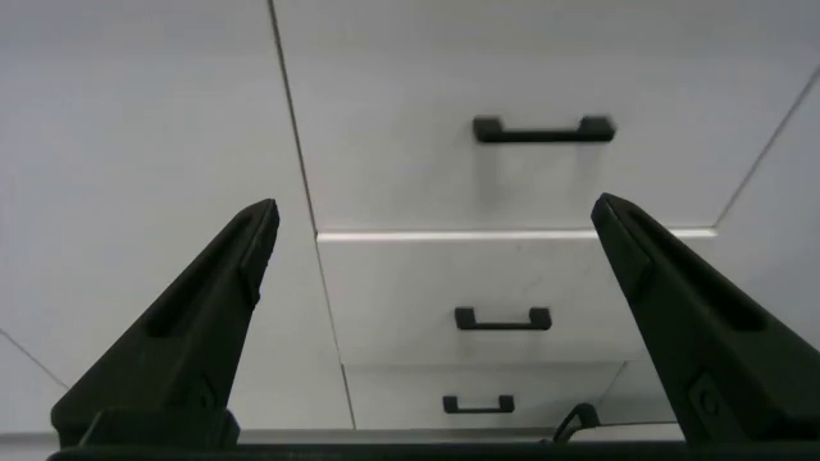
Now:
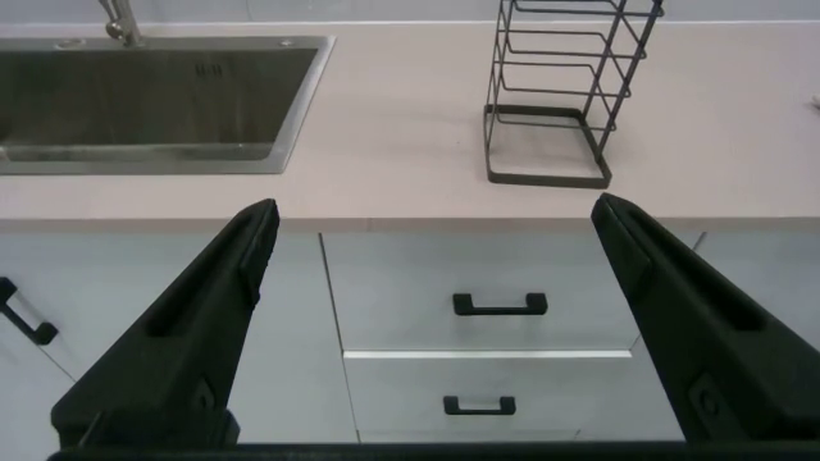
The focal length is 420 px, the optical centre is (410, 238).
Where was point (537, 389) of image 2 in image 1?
[581, 296]
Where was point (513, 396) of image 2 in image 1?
[548, 307]
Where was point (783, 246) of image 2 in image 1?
out of view
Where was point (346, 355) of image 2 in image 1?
[321, 233]
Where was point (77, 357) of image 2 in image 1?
out of view
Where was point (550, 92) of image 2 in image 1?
out of view
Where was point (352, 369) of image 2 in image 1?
[331, 258]
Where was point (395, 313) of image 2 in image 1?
[388, 152]
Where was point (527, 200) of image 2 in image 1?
out of view
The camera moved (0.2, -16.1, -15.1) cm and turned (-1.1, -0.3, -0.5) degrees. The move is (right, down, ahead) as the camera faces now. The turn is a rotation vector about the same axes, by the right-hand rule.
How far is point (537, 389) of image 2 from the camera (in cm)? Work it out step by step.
Same point in image 1: (581, 296)
Lens distortion: small
Corrected for the turn = (581, 296) rotated by (1.1, 0.3, 0.5) degrees = (583, 289)
Parallax in y = 289 - 389 = -100 px
Pixels from centre = 289 - 238 = 51 px
Depth = (focal length × move down - pixels from centre × move ahead) / parallax = (420 × (-16.1) - 51 × (-15.1)) / (-100) = (-6762 - (-770.1)) / (-100) = -5991.9 / (-100) = 59.9 cm
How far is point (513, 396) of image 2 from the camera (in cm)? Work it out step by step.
Same point in image 1: (548, 307)
Lens distortion: small
Corrected for the turn = (548, 307) rotated by (1.1, 0.3, 0.5) degrees = (549, 300)
Parallax in y = 300 - 396 = -96 px
Pixels from centre = 300 - 238 = 62 px
Depth = (focal length × move down - pixels from centre × move ahead) / parallax = (420 × (-16.1) - 62 × (-15.1)) / (-96) = (-6762 - (-936.2)) / (-96) = -5825.8 / (-96) = 60.7 cm
